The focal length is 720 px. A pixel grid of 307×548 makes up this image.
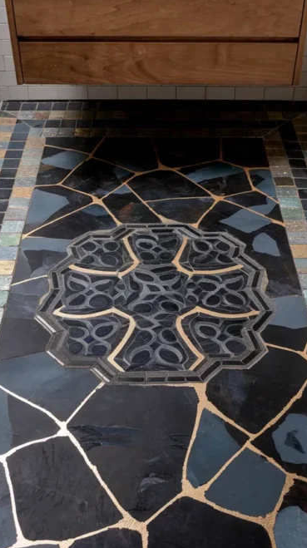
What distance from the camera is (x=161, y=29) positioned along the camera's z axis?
10.3 ft

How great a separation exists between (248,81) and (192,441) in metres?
1.78

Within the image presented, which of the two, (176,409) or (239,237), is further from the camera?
(239,237)

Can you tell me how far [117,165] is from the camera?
353 centimetres

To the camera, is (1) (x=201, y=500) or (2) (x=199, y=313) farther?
(2) (x=199, y=313)

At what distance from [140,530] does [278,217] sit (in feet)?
5.45

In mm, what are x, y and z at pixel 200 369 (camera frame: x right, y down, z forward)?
(159, 320, 2410)

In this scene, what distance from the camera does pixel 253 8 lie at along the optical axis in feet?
10.1

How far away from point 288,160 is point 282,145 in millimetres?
158

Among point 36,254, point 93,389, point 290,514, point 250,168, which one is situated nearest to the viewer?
point 290,514

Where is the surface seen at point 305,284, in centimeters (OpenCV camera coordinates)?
(58, 4, 278)

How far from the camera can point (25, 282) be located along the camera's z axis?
280cm

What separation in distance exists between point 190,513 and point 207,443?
0.83 ft

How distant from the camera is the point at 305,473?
2.07 meters

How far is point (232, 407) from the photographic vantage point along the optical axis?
2.28m

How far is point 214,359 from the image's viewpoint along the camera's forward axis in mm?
2452

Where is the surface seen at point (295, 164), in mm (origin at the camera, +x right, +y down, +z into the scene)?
(692, -533, 3538)

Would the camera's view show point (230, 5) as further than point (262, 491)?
Yes

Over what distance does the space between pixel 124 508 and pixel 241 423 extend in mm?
467

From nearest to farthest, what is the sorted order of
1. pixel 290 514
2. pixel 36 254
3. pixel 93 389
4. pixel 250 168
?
pixel 290 514 < pixel 93 389 < pixel 36 254 < pixel 250 168

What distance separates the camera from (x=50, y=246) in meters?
2.99

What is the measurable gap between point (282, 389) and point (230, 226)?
98 cm

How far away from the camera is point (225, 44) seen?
3.18 m
